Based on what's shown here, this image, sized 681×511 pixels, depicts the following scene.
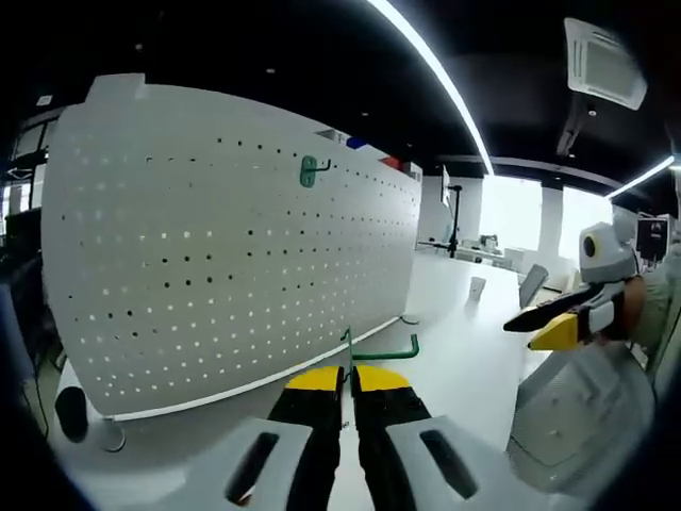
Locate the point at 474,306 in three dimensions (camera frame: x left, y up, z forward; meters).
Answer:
(-0.475, -0.168, 0.721)

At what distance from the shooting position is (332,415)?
61mm

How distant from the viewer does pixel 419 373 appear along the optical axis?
0.359 m

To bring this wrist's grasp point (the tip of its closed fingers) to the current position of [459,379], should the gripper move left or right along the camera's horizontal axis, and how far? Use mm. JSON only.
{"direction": "right", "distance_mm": 212}

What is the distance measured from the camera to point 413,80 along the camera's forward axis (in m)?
2.064

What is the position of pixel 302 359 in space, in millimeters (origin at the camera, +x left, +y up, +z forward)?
(71, -167, 352)

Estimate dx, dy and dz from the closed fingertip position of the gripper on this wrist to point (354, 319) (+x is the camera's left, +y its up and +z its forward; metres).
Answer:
(-0.023, -0.068, 0.316)

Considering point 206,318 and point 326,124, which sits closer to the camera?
point 206,318

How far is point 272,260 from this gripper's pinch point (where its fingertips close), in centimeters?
18.3

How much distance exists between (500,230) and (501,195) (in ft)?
2.858

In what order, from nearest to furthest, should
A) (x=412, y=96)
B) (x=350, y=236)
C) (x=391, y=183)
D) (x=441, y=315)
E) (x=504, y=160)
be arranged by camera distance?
(x=350, y=236)
(x=391, y=183)
(x=441, y=315)
(x=412, y=96)
(x=504, y=160)

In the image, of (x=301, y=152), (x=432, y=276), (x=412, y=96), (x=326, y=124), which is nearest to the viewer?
(x=301, y=152)

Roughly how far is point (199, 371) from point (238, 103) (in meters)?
3.054

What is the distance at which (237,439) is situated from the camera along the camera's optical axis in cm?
4.5

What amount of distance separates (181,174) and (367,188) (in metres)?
0.300

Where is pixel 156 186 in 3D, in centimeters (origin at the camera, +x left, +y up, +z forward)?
(18.2, 7.1, 15.3)

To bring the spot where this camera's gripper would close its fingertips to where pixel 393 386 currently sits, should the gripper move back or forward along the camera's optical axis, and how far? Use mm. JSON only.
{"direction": "back", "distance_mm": 48}

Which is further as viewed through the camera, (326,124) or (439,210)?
(439,210)

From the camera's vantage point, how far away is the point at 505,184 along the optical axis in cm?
422.7

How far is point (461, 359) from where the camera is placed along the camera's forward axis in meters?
0.397

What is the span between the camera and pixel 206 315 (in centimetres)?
22.0

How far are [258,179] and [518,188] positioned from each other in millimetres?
5924

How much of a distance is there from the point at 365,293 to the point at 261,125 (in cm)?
35.0

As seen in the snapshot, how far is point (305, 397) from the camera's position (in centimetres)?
7.2

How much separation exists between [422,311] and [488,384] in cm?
35.9

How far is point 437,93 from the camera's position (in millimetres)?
2256

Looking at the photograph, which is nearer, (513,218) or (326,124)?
(326,124)
